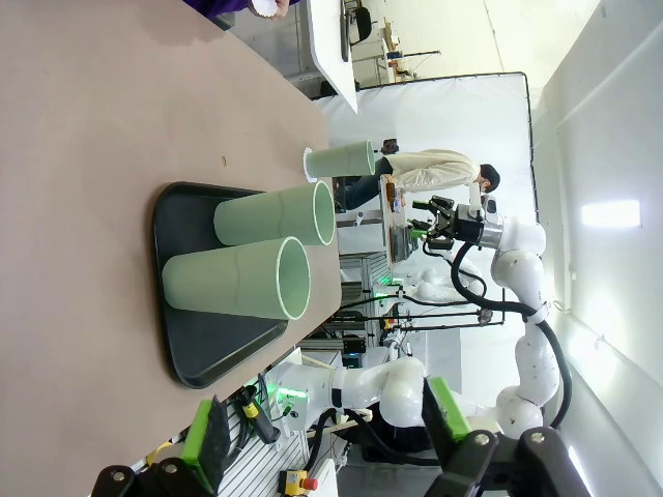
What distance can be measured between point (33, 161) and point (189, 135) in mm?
255

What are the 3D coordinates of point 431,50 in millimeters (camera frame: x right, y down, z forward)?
(1123, -2200, 3491)

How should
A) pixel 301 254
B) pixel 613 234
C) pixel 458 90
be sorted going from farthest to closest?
pixel 458 90 → pixel 613 234 → pixel 301 254

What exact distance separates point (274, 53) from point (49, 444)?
2.745 meters

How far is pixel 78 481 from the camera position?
25.0 centimetres

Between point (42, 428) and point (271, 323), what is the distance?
0.500 m

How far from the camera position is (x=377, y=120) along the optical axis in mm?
3224

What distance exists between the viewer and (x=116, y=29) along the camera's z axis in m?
0.317

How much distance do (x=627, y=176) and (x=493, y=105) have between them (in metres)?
1.349

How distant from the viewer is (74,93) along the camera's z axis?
0.908ft

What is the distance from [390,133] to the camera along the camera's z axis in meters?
3.217

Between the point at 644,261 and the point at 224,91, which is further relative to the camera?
the point at 644,261

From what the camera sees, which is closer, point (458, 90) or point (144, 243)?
point (144, 243)

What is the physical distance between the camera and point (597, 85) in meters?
2.389

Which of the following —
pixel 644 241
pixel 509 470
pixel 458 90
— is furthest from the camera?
pixel 458 90

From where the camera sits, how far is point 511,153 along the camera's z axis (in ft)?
9.841

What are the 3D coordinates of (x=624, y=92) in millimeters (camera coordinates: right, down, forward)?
(2313, -1272, 2047)

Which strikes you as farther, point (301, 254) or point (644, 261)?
point (644, 261)

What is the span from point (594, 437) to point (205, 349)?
3707mm

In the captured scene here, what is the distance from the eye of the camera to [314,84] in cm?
309.1

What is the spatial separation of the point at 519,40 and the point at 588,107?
3.777 feet

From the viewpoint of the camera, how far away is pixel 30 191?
24.1cm

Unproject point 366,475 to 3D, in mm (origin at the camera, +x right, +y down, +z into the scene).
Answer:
(370, 2027, 3057)
